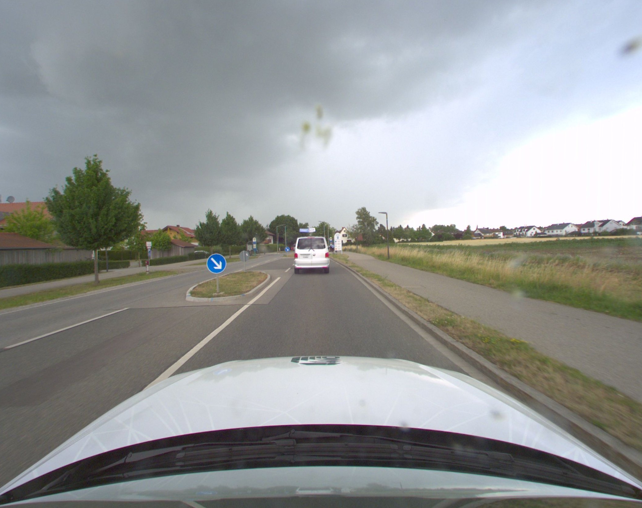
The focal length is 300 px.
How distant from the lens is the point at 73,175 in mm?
16537

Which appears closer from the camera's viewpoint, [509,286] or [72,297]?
[509,286]

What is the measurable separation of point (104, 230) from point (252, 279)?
998 cm

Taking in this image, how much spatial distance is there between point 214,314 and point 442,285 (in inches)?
299

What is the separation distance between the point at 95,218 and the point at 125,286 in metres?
5.01

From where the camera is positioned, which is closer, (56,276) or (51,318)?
(51,318)

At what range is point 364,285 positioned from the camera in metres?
11.1

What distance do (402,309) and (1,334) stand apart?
26.8ft

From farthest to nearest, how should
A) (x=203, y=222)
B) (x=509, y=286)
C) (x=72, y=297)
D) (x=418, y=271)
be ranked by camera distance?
1. (x=203, y=222)
2. (x=418, y=271)
3. (x=72, y=297)
4. (x=509, y=286)

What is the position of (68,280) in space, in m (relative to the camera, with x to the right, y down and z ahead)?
(-17.82, 1.83, 20.54)

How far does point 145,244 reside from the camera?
1271 inches

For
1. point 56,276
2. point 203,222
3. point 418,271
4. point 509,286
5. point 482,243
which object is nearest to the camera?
point 509,286

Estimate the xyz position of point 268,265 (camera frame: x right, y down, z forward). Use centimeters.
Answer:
(-406, 91, 2279)

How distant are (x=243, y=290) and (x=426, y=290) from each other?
19.1 feet

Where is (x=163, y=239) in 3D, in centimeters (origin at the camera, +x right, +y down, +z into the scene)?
(-2277, -207, 4226)

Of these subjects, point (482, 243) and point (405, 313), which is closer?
point (405, 313)

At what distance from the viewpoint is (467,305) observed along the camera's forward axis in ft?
22.7

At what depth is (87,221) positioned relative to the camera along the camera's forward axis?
15703 mm

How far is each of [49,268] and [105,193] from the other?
8.35 metres

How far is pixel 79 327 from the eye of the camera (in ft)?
19.8

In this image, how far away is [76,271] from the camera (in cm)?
2269

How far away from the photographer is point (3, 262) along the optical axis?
18.8 meters

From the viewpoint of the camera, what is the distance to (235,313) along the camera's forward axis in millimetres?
6673
